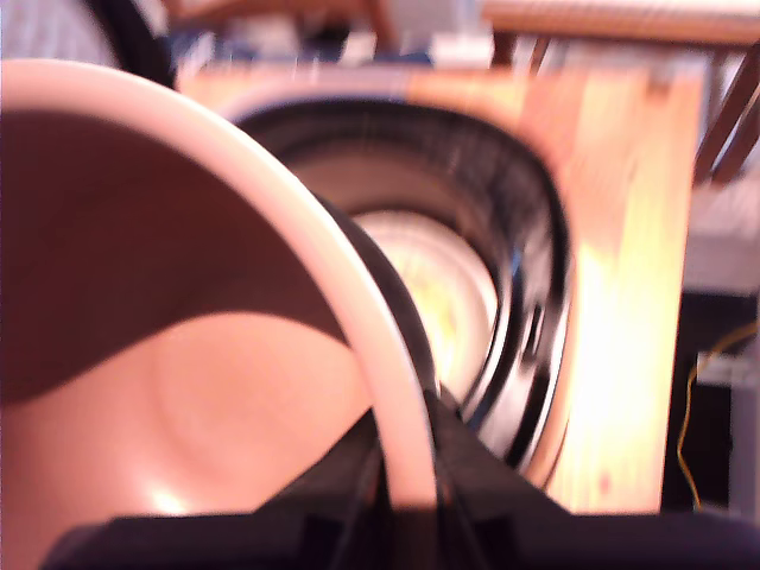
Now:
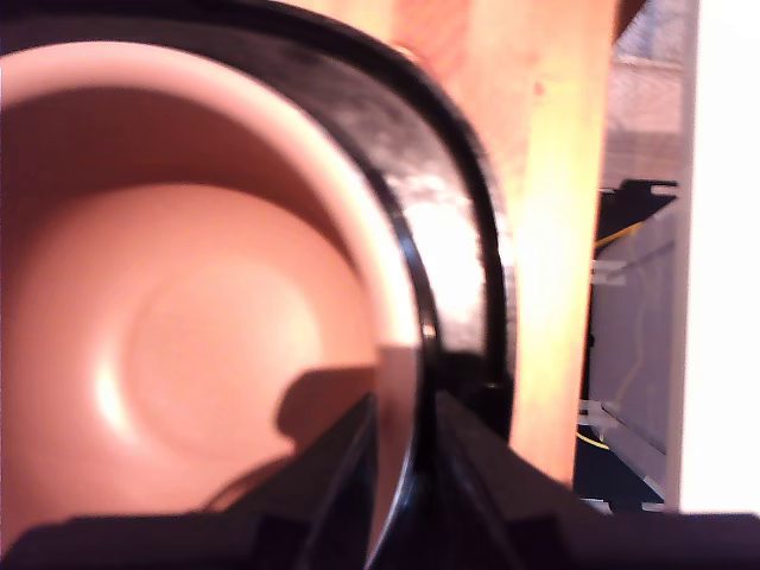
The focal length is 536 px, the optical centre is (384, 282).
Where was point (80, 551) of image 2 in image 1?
on the gripper
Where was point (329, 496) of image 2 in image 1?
on the gripper
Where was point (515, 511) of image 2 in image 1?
on the gripper
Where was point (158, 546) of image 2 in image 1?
on the gripper
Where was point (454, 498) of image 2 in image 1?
on the gripper
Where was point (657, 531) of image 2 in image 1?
on the gripper
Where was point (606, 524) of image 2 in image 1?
on the gripper
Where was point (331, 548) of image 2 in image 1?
on the gripper
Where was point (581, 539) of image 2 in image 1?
on the gripper
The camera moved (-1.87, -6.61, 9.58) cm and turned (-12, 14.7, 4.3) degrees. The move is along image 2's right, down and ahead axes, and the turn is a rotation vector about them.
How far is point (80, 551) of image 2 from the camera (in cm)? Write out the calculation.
Match in image 1: it moves with the camera, so can't triangulate
Estimated depth ≈ 5.5 cm
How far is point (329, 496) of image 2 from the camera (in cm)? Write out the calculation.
Match in image 1: it moves with the camera, so can't triangulate
Estimated depth ≈ 8.5 cm
